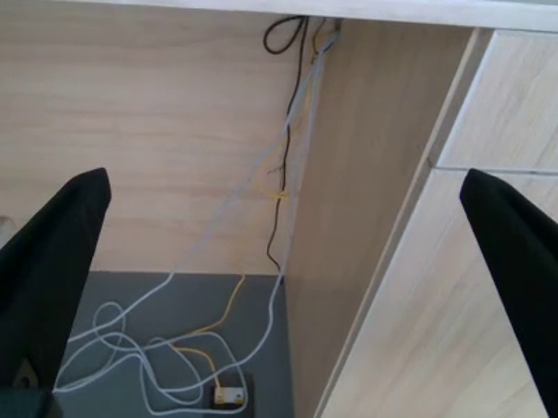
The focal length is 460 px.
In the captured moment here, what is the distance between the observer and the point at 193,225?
1.130 m

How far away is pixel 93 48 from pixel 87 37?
0.070ft

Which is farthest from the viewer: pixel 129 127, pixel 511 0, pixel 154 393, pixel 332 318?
pixel 154 393

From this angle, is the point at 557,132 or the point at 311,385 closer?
the point at 557,132

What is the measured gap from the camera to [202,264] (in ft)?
4.050

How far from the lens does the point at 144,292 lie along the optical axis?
3.896 ft

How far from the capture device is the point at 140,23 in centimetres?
78.0

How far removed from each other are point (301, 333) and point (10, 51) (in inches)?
30.90

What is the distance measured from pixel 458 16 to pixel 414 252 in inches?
10.07

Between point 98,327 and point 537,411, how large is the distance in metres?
0.932

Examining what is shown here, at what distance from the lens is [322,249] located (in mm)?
820

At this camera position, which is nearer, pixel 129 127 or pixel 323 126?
pixel 323 126

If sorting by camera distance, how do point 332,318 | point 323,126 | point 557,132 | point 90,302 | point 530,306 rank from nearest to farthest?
point 530,306
point 557,132
point 332,318
point 323,126
point 90,302

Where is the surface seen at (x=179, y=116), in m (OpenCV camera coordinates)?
(-0.200, -0.185, 0.913)

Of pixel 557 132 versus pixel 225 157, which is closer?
pixel 557 132

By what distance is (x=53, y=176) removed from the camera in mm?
994

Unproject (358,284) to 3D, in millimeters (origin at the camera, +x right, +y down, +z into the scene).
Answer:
(102, 98, 615)

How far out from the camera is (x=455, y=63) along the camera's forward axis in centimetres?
37.6

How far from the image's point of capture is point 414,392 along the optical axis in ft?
2.471

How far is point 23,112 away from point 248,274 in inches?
26.33

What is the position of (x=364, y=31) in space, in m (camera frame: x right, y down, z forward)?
(0.112, -0.236, 0.617)

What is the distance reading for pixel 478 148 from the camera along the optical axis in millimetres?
407

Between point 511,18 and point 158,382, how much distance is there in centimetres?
99.9
